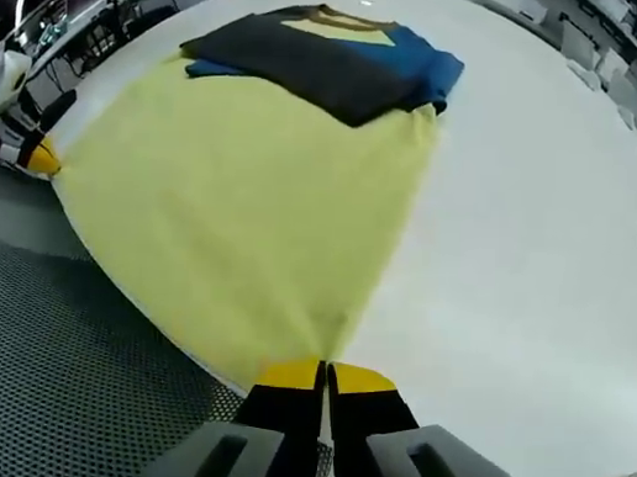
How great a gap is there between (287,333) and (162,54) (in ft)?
1.40

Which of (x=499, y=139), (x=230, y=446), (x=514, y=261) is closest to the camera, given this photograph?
(x=230, y=446)

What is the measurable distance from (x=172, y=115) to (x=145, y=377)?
8.56 inches

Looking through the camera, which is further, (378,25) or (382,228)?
(378,25)

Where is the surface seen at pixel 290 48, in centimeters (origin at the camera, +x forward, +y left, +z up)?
(23.1, 3.1, 20.9)

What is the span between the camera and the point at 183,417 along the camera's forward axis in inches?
4.17

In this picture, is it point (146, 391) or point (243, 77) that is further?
point (243, 77)

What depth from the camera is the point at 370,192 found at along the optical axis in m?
0.16

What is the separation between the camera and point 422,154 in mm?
171

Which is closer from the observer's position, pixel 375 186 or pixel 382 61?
pixel 375 186

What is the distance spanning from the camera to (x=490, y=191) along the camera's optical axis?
0.522 feet

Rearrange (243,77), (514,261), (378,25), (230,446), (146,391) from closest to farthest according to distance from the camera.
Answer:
(230,446) < (146,391) < (514,261) < (243,77) < (378,25)

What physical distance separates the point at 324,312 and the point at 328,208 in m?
0.06

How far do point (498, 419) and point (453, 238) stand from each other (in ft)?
0.39

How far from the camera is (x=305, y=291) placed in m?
0.13

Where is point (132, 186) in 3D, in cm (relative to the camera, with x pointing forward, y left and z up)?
(16.5, 14.6, 4.1)

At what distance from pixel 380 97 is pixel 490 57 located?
0.948 feet

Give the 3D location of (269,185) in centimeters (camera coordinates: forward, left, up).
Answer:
(16.0, 3.1, 3.3)

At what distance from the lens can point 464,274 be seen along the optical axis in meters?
0.14

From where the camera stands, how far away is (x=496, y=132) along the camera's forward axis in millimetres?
187

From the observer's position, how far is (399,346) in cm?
12.0

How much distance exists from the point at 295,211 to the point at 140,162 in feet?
0.48

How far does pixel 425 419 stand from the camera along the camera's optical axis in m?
0.10
